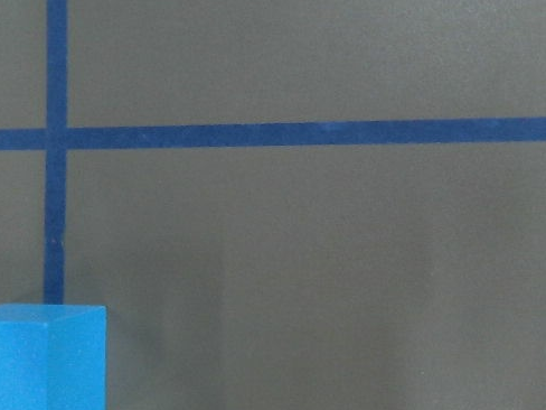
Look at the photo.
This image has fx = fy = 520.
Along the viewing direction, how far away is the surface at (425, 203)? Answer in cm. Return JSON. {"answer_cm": 22.1}
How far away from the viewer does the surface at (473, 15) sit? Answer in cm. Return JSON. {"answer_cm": 22.3}
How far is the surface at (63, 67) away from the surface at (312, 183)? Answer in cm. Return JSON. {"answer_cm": 12.9}
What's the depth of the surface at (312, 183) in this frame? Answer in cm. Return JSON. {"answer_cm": 22.7}
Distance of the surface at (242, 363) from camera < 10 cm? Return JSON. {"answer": false}
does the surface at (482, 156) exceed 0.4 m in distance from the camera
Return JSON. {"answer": false}
